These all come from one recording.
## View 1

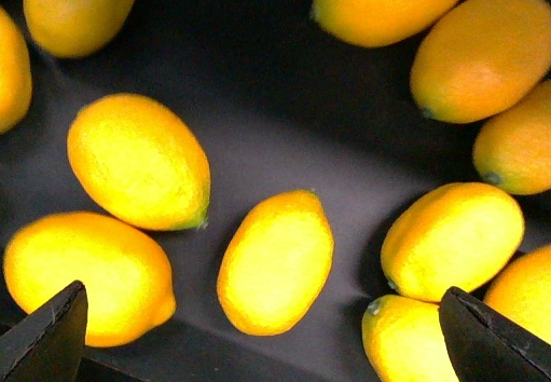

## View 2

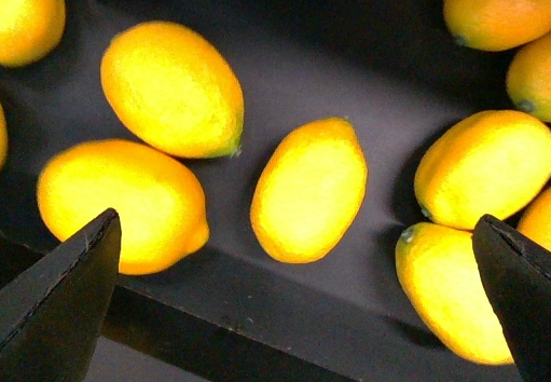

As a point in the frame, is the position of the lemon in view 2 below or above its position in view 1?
Above.
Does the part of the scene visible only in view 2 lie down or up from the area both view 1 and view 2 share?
Down.
